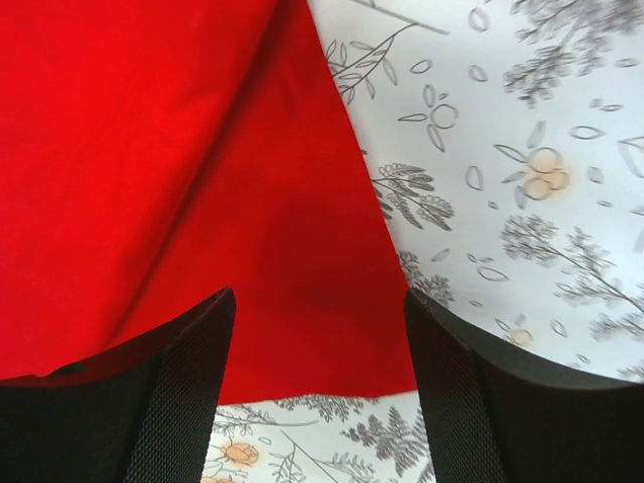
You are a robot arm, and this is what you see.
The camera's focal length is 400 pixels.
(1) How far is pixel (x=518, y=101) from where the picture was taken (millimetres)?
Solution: about 128 mm
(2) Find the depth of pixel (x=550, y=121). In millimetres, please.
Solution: about 128 mm
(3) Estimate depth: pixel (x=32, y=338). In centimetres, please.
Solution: about 21 cm
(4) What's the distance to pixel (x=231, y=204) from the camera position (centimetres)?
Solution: about 16 cm
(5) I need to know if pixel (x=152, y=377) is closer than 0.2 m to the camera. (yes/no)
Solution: yes
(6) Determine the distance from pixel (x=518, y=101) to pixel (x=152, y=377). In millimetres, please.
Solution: about 131 mm
